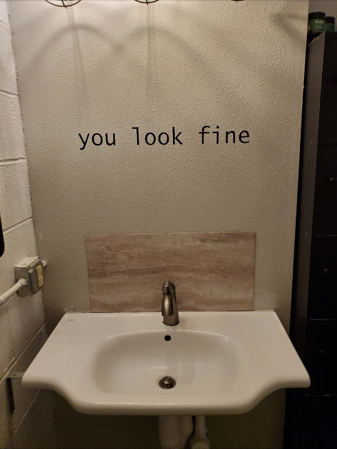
- If you measured straight from the white ceramic sink seen at <145, 358> to the stone-patterned tile seen at <176, 262> with a ruler, what would you get? Measure in feet.
- 1.1 ft
- What's the distance from my viewpoint to pixel <293, 103>? Measure in feet.
- 5.3 ft
- Depth estimate for the stone-patterned tile seen at <176, 262>, please. Measure in feet.
- 5.7 ft
- At what distance from the camera does the chrome faucet seen at <169, 304> appear? Measure in feet.
- 5.4 ft
- Pixel <242, 98> to the chrome faucet seen at <169, 304>, how far? Measure in feet.
- 2.3 ft
